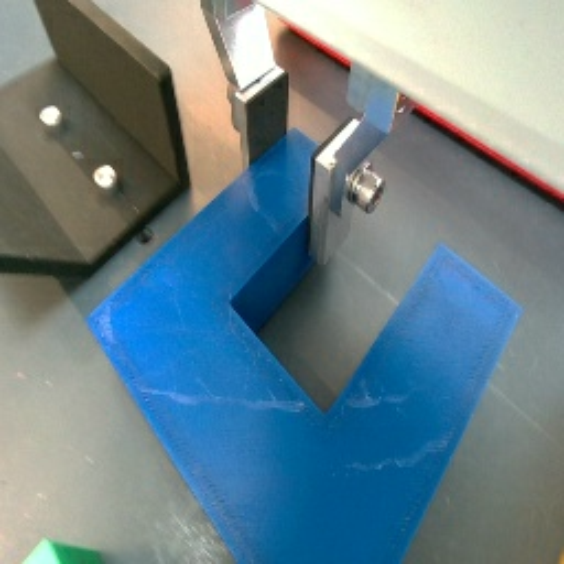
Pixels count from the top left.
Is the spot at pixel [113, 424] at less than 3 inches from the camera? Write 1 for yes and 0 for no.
0
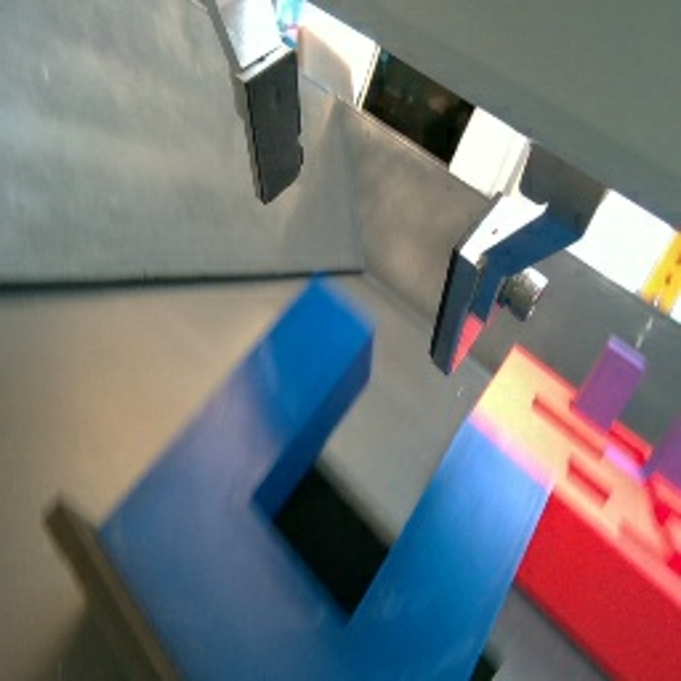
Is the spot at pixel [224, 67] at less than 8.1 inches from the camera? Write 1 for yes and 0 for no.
0
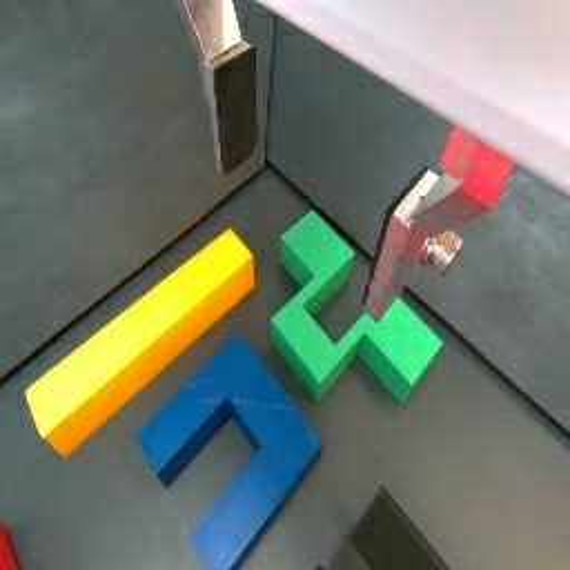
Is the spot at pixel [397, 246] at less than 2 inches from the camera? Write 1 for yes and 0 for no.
0
